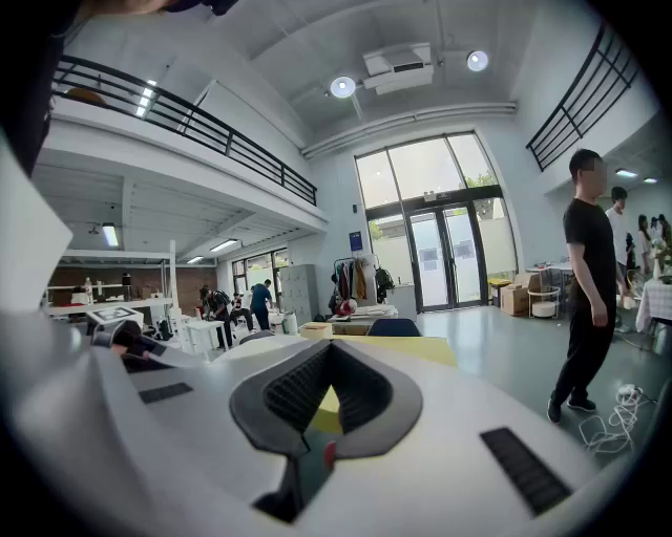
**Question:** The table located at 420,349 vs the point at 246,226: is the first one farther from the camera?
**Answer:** No

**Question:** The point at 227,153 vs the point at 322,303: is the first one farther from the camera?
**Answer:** No

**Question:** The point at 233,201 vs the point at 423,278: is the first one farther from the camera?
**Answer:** No

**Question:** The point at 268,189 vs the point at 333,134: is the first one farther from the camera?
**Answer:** No

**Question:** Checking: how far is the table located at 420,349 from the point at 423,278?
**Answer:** The real-world distance between the table located at 420,349 and the point at 423,278 is approximately 3.07 m.

